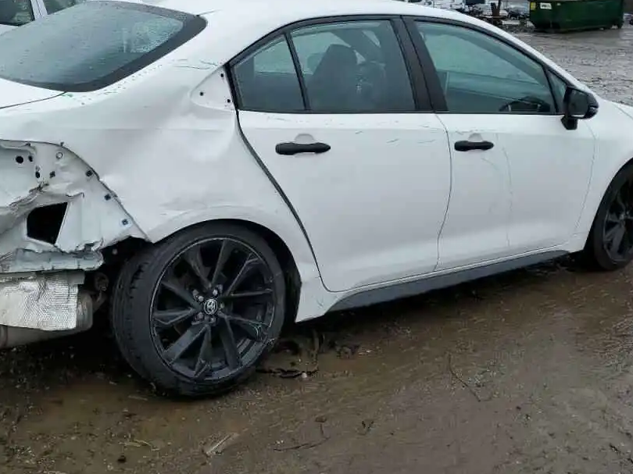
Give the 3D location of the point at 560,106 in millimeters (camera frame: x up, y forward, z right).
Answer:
(714, 4521, 1329)

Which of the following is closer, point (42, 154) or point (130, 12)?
point (42, 154)

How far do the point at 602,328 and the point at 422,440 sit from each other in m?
1.62

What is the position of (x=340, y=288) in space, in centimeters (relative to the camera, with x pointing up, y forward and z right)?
(-23, 372, 11)

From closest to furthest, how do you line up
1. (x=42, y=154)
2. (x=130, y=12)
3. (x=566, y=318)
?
(x=42, y=154), (x=130, y=12), (x=566, y=318)

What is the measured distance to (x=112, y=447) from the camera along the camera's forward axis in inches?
121

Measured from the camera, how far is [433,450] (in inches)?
126

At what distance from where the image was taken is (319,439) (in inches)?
127

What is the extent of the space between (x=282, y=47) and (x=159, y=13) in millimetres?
595

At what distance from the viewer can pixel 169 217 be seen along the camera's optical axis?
3075mm

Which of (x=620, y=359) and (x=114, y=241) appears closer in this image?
(x=114, y=241)

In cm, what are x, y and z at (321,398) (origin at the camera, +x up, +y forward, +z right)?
(-68, 352, 2)

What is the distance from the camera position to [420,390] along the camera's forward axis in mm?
3654

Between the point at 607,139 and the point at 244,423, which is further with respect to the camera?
the point at 607,139

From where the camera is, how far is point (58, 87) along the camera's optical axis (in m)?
3.07

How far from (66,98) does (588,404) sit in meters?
2.50

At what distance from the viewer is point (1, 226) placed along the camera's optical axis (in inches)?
113

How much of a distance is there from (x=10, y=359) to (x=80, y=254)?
0.96 metres

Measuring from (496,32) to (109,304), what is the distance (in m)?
2.48

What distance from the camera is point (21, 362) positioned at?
3.64 m

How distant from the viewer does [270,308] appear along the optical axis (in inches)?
138

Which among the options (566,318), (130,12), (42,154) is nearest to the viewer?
(42,154)

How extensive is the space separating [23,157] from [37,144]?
75 millimetres
